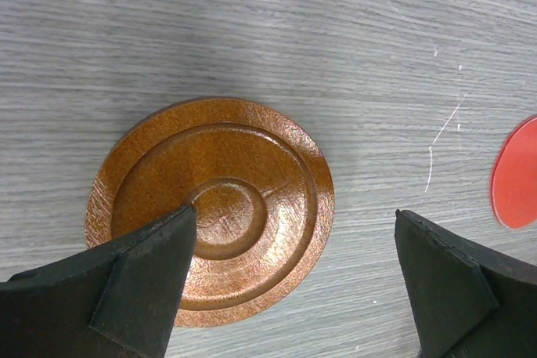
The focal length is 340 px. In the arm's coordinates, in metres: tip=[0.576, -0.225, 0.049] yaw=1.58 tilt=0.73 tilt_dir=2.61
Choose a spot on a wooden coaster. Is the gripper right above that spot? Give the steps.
Wooden coaster: pixel (218, 154)
Where the gripper would land: (284, 205)
Offset right in the picture ≈ -0.030 m
Offset up in the picture ≈ 0.026 m
Picture right, in the arm's axes = (cos(yaw), sin(yaw)) = (cos(1.58), sin(1.58)) = (-0.009, 1.000)
Picture up, in the arm's axes = (-sin(yaw), cos(yaw)) = (-1.000, -0.009)
Move = offset right * picture right + offset up * picture up = -0.030 * (-0.009, 1.000) + 0.026 * (-1.000, -0.009) = (-0.026, -0.030) m
New position = tip + move = (0.576, -0.225) + (-0.026, -0.030) = (0.550, -0.255) m
Distance to move = sqrt((-0.026)^2 + (-0.030)^2) = 0.040 m
Lined up (within 0.02 m)? 0.040 >= 0.02, so no
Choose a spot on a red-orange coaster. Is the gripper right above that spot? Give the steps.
Red-orange coaster: pixel (528, 168)
Where the gripper would land: (284, 205)
Offset right in the picture ≈ 0.194 m
Offset up in the picture ≈ -0.005 m, ignoring height (the point only appears above the landing spot because of the viewpoint)
Picture right, in the arm's axes = (cos(yaw), sin(yaw)) = (cos(1.58), sin(1.58)) = (-0.009, 1.000)
Picture up, in the arm's axes = (-sin(yaw), cos(yaw)) = (-1.000, -0.009)
Move = offset right * picture right + offset up * picture up = 0.194 * (-0.009, 1.000) + (-0.005) * (-1.000, -0.009) = (0.003, 0.194) m
New position = tip + move = (0.576, -0.225) + (0.003, 0.194) = (0.579, -0.031) m
Distance to move = sqrt(0.003^2 + 0.194^2) = 0.194 m
Lined up (within 0.02 m)? 0.194 >= 0.02, so no
